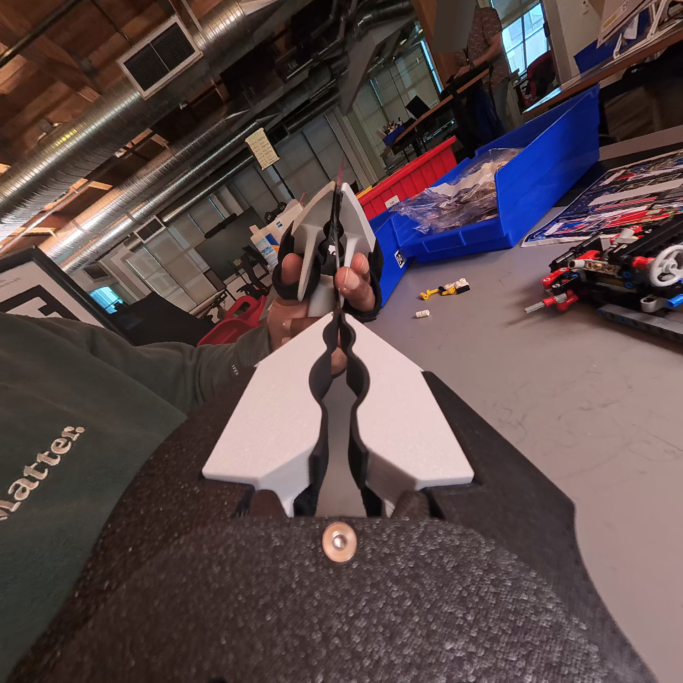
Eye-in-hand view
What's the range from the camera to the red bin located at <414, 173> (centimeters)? 77.6
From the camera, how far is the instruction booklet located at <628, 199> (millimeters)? 332
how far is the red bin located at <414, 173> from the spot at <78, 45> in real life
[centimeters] 414.6
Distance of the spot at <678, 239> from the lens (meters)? 0.181
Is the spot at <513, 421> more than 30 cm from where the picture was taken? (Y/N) N
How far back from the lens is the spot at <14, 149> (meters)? 3.085
